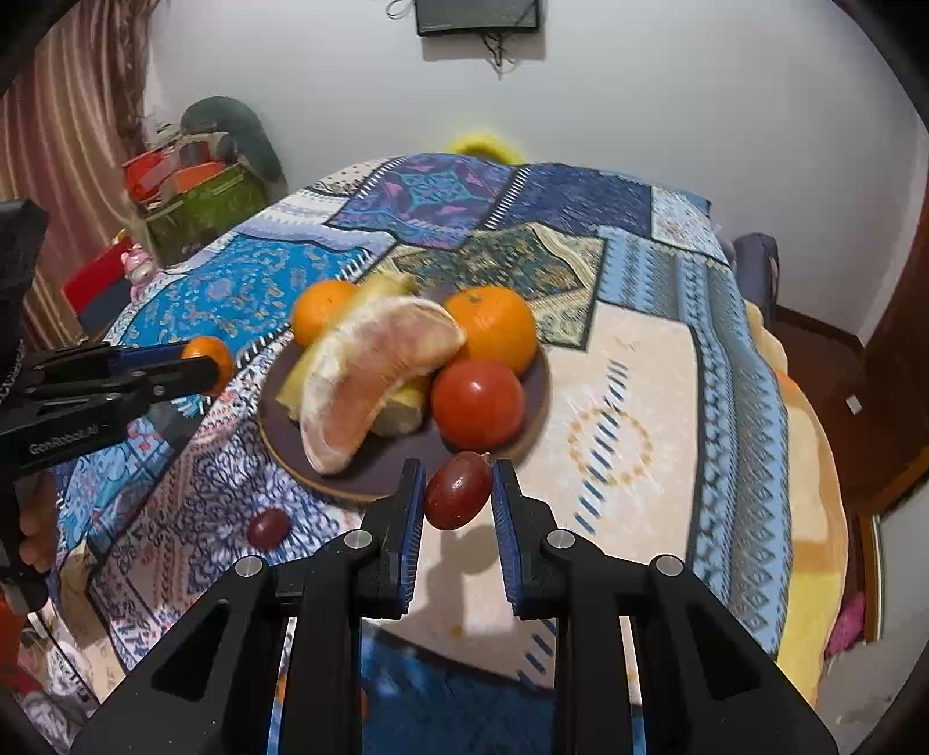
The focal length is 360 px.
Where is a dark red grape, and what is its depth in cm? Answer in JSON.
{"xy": [457, 491], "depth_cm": 10.5}
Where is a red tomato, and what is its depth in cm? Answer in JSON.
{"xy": [476, 401], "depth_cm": 17.3}
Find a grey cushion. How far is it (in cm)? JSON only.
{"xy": [233, 134], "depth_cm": 99.6}
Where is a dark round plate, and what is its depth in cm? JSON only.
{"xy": [536, 409], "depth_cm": 20.0}
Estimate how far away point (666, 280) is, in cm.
32.0
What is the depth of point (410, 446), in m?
0.203
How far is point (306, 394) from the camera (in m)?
0.167
